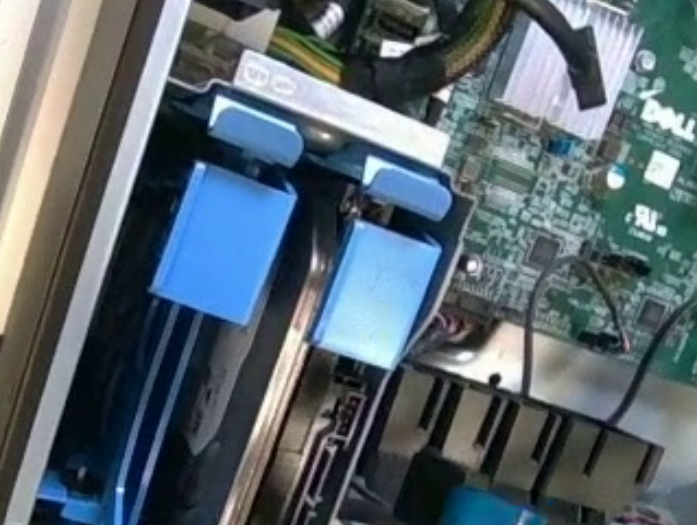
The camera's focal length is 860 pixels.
Where in the image do you see any disk, and how far from the camera (in centimeters)? It may not be in the frame, in which case answer "skip".
Answer: x=250, y=353, 18.8 centimetres
From the camera's viewpoint, is pixel x=658, y=359 closer in than pixel x=337, y=423? True or false?
Answer: false
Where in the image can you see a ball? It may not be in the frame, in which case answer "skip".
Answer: skip
